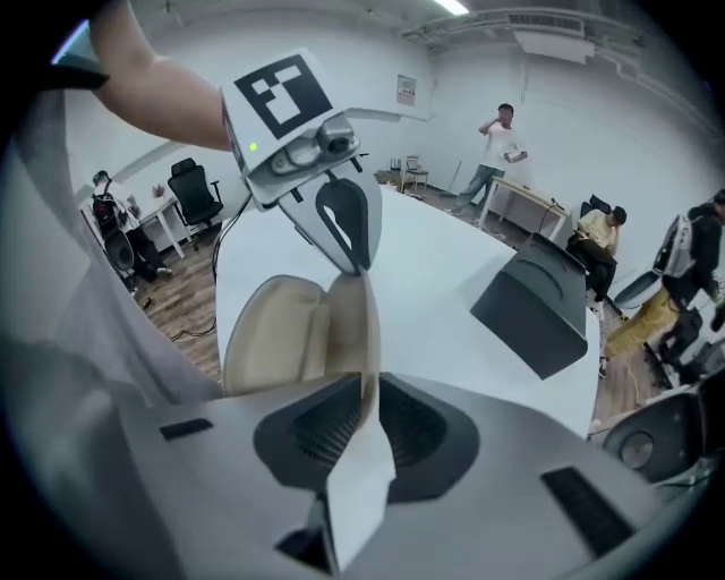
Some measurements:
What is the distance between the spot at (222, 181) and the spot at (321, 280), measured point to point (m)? Roughly 2.805 meters.
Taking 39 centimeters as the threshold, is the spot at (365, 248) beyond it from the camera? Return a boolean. False
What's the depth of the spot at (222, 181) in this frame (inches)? Roughly 67.0 inches.
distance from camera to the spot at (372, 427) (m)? Roughly 0.133 meters.
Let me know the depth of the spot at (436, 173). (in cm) Roughly 299.2 centimeters.
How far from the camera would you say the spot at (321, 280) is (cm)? Roughly 26.2 centimeters.
